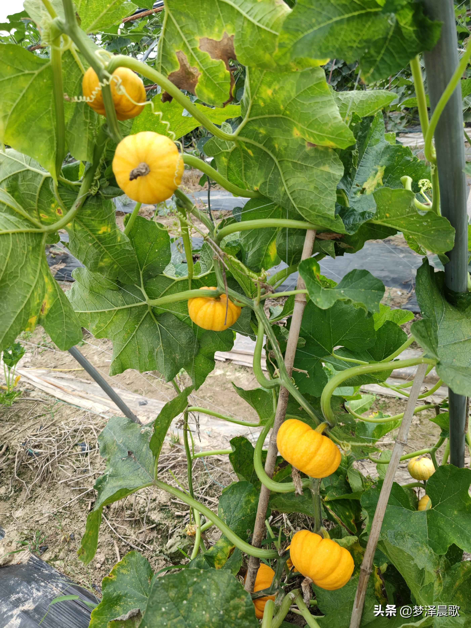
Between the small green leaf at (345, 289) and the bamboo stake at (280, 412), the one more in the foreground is the small green leaf.
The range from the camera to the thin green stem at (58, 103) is 65.5 centimetres.
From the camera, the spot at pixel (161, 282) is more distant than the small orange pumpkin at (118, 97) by 38.8 centimetres.
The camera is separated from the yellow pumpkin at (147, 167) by 58.4 centimetres.
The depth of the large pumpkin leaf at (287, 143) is 69.9 centimetres.
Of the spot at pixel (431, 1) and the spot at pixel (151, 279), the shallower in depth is the spot at pixel (431, 1).
